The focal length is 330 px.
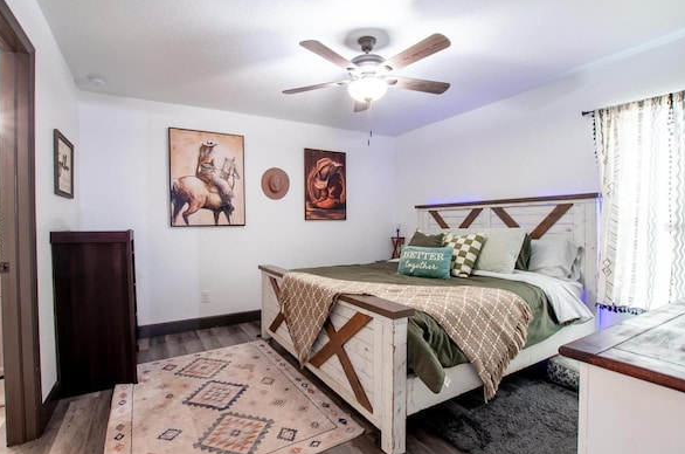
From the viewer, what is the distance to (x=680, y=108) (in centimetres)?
238

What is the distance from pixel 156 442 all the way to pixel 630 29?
3.89 metres

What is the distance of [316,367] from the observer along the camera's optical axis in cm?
224

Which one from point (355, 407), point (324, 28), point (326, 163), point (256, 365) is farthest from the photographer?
point (326, 163)

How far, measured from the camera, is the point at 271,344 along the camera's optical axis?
307cm

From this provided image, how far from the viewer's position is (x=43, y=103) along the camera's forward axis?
196cm

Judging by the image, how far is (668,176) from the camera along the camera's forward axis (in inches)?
96.1

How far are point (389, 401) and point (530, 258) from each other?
2.13m

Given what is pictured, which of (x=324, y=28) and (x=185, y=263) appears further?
(x=185, y=263)

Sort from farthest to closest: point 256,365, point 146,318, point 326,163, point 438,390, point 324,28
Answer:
point 326,163, point 146,318, point 256,365, point 324,28, point 438,390

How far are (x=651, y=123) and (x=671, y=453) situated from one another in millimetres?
2725

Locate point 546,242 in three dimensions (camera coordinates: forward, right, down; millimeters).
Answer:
(3003, 1823, 142)

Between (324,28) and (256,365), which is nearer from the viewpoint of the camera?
(324,28)

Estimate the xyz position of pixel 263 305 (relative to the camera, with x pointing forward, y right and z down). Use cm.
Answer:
(317, -77, 77)

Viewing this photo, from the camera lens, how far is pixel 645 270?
253 centimetres

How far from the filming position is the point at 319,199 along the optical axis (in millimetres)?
4328

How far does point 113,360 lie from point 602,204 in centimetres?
391

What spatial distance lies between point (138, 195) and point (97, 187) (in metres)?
0.35

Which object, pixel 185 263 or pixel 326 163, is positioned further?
pixel 326 163

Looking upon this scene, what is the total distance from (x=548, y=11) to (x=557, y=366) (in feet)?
7.65

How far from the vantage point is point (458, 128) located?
4.02 meters

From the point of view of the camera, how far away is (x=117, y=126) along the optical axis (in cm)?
318

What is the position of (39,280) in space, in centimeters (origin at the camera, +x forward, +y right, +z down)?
(182, -174, 30)
